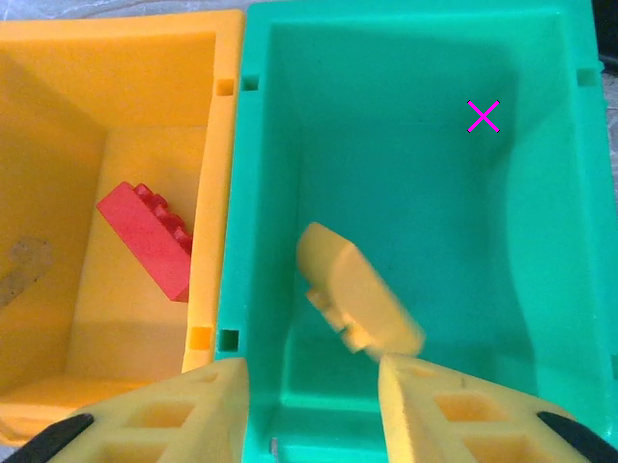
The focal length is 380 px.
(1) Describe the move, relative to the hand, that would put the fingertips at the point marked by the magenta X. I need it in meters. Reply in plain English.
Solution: The point marked by the magenta X is 0.083 m right, 0.045 m up and 0.118 m forward.
